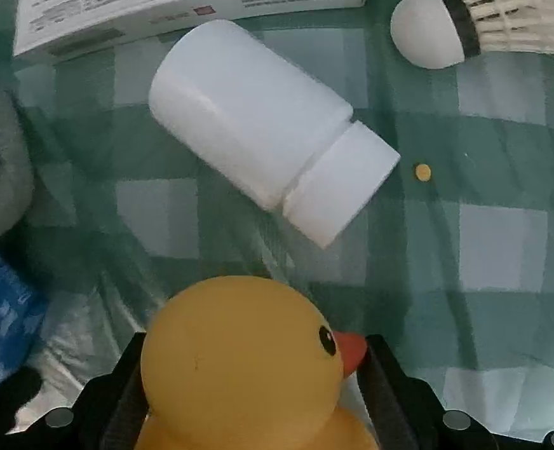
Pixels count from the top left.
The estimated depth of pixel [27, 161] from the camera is 6.7 in.
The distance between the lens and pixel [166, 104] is 4.6 in.
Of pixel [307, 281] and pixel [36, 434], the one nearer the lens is pixel [36, 434].
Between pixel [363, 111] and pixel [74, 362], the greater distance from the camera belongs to pixel [74, 362].
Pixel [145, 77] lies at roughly 6.1 in from the camera.
